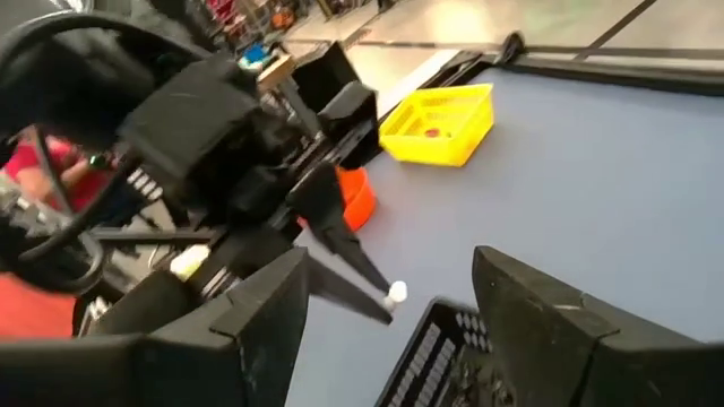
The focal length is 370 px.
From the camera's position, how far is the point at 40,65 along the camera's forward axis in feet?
0.476

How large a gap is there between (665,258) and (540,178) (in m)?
0.150

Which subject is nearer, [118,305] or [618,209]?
[118,305]

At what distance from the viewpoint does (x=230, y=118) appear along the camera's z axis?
15.0 cm

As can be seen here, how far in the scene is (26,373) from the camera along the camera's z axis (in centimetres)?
3.5

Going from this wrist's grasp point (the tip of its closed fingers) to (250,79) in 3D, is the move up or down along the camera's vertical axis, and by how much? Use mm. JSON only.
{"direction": "up", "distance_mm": 73}

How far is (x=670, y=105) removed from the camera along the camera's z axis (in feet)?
1.266

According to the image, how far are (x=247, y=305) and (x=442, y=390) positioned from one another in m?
0.282

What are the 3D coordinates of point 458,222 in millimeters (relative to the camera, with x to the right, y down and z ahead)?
(115, 22, 432)

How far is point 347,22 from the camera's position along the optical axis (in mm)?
4893

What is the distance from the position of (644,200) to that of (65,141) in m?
0.424

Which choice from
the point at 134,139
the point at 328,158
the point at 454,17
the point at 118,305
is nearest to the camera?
the point at 134,139

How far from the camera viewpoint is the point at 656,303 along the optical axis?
0.880 feet

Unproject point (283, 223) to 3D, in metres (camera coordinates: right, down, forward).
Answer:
(-0.042, 0.011, 0.204)

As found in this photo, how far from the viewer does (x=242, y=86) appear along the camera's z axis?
160 mm

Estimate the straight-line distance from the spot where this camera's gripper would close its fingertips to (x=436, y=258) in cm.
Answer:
31.7

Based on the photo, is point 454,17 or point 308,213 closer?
point 308,213

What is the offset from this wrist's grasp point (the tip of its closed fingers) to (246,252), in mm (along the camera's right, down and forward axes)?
(-66, 5, 70)

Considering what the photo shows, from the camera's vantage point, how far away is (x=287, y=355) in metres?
0.080

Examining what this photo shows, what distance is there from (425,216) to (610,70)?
0.288m

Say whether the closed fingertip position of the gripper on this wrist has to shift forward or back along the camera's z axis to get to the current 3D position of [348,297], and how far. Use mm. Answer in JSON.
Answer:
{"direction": "forward", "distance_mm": 74}

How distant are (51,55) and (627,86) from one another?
0.537 m

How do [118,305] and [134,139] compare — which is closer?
[134,139]

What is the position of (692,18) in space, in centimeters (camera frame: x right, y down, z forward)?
(159.9, -88.7, 176.2)

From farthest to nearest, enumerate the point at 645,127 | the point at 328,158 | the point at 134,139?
the point at 645,127 → the point at 328,158 → the point at 134,139

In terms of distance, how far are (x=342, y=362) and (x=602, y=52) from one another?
2.274 meters

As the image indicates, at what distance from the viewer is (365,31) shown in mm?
4741
